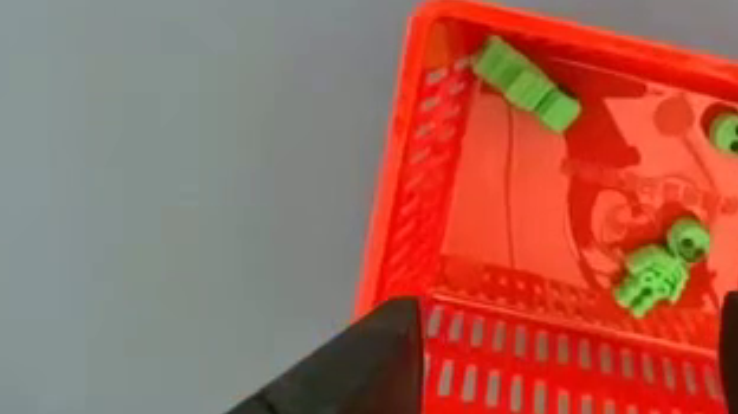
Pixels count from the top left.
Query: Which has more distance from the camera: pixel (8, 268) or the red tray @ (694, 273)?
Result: Pixel (8, 268), I'd say.
